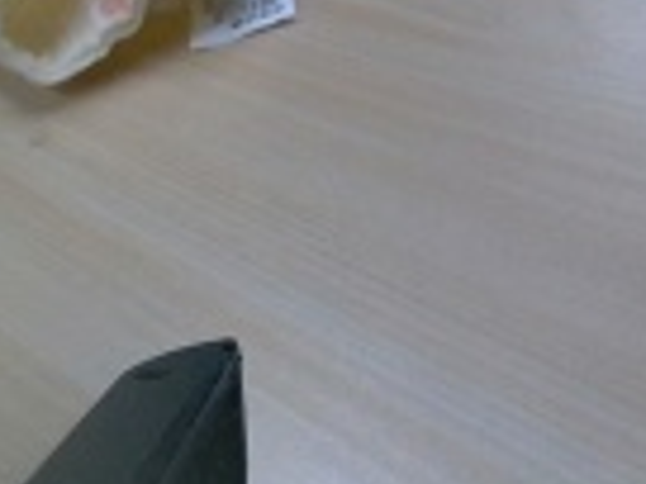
(1) At what distance from the camera does the point at <377, 59> appear? No need to be exact. Spell it out.
Solution: twenty-five centimetres
(2) Which is nearer in depth, the point at <425, 158> or the point at <396, 353>?
Solution: the point at <396, 353>
(3) Along the viewing direction, how far away is the point at <482, 135>? No need to be exact. Spell it out.
Solution: twenty-two centimetres
(4) What distance is there between the point at <629, 220> and the point at <230, 83>? No need to be exact. Spell it out.
Solution: eleven centimetres
